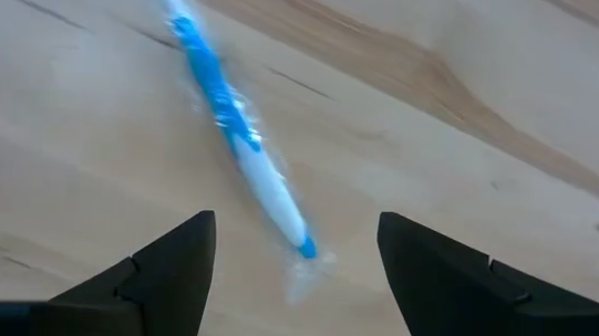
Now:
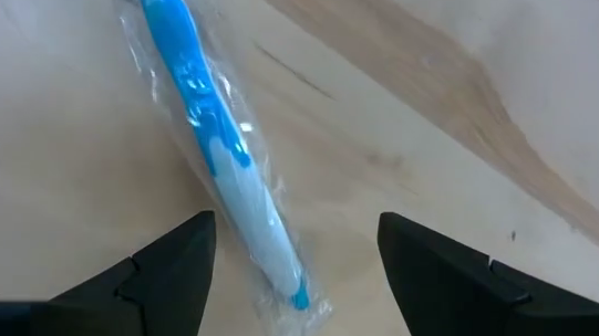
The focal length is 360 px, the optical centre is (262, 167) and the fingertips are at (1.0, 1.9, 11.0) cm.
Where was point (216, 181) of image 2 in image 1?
[238, 162]
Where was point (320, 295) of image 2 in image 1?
[324, 247]
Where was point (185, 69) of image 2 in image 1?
[212, 90]
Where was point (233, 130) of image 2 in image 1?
[246, 129]
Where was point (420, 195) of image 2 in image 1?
[404, 158]
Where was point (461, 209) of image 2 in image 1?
[442, 167]
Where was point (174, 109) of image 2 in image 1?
[208, 116]
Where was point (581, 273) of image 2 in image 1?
[571, 214]
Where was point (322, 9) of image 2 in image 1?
[307, 34]
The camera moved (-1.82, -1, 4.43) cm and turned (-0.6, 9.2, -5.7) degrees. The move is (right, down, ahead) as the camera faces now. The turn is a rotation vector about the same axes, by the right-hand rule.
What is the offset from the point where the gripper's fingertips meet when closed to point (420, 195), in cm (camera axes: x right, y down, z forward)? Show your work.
Match in image 1: (404, 158)
Lens distortion: small
Without the rotation = (404, 158) rotated by (0.6, -9.2, 5.7) degrees = (341, 165)
Disparity in x = 341 - 420 = -79 px
Pixels from centre = 341 - 262 = 79 px
Depth = (focal length × move right - pixels from centre × move ahead) / disparity = (360 × (-1.82) - 79 × 4.43) / (-79) = (-655.2 - 349.97) / (-79) = -1005.17 / (-79) = 12.7 cm
Right of the camera = (x - centre x) × depth / focal length = (420 - 262) × 12.7 / 360 = 5.6 cm
Down from the camera = (y - centre y) × depth / focal length = (195 - 167) × 12.7 / 360 = 1.0 cm
Offset = (right, down, depth) - fingertips = (5.6, 1.0, 12.7) - (1.0, 1.9, 11.0) = (4.6, -0.9, 1.7) cm
Would closing now pinch that exact spot? no
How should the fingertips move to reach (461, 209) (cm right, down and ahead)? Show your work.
Match in image 1: (442, 167)
Lens distortion: small
Without the rotation = (442, 167) rotated by (0.6, -9.2, 5.7) degrees = (374, 177)
Disparity in x = 374 - 461 = -87 px
Pixels from centre = 374 - 262 = 112 px
Depth = (focal length × move right - pixels from centre × move ahead) / disparity = (360 × (-1.82) - 112 × 4.43) / (-87) = (-655.2 - 496.16) / (-87) = -1151.36 / (-87) = 13.2 cm
Right of the camera = (x - centre x) × depth / focal length = (461 - 262) × 13.2 / 360 = 7.3 cm
Down from the camera = (y - centre y) × depth / focal length = (209 - 167) × 13.2 / 360 = 1.5 cm
Offset = (right, down, depth) - fingertips = (7.3, 1.5, 13.2) - (1.0, 1.9, 11.0) = (6.3, -0.4, 2.2) cm
Would closing now pinch that exact spot? no
